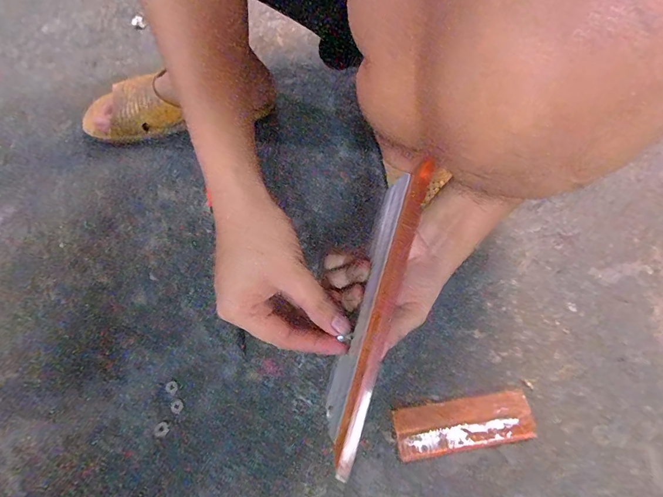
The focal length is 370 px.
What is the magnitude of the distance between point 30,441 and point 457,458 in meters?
0.418

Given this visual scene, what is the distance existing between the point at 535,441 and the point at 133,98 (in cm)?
64.3

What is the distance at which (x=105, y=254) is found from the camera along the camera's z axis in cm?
45.5

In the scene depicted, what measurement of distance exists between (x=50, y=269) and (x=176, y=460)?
10.51 inches

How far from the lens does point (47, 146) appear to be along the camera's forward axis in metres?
0.516

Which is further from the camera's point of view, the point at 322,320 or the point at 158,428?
the point at 158,428

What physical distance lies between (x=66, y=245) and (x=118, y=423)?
223 mm

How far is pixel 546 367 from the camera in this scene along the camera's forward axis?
0.424 m

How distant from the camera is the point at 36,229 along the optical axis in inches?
18.11

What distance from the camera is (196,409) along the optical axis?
0.382 metres

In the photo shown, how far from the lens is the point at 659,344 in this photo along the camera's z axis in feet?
1.441

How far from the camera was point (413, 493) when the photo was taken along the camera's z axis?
1.163 feet

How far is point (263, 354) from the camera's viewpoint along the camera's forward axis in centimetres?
41.1

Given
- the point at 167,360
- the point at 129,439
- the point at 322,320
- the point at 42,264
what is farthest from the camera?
the point at 42,264

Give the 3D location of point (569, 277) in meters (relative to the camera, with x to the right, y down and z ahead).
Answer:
(0.299, 0.037, 0.469)

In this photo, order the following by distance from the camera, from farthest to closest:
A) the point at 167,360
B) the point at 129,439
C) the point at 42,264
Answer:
the point at 42,264, the point at 167,360, the point at 129,439

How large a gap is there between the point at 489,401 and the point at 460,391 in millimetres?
30

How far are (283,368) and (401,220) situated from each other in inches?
9.23

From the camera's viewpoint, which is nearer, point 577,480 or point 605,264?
point 577,480

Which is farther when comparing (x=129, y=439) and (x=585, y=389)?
(x=585, y=389)

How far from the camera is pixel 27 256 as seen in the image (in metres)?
0.443

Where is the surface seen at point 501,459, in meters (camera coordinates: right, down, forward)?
(0.171, 0.213, 0.375)

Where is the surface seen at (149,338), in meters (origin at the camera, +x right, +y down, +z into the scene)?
(-0.202, 0.100, 0.413)
